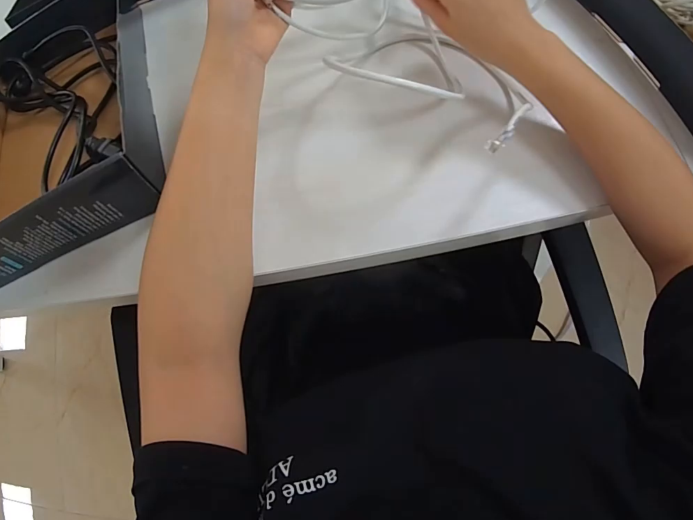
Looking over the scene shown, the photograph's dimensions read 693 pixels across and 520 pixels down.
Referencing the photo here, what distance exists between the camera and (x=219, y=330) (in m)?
0.261

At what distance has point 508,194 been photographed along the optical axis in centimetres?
30.5

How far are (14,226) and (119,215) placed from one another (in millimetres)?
92

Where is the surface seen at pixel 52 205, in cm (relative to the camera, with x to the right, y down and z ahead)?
(-21.8, -3.7, 26.3)

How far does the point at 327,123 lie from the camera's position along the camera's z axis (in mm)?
341

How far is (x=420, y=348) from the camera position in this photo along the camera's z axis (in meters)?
0.417

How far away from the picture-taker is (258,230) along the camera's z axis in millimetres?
318

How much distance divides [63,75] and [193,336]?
0.399 m

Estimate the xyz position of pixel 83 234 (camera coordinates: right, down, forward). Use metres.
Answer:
(-0.220, -0.018, 0.311)

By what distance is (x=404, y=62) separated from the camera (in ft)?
1.176

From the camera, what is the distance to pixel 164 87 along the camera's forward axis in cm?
39.0

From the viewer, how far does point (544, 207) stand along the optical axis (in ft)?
0.985

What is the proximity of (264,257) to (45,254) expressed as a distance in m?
0.206

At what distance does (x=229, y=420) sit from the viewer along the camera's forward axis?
0.257m

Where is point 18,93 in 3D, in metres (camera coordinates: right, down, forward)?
(-0.418, -0.208, 0.399)
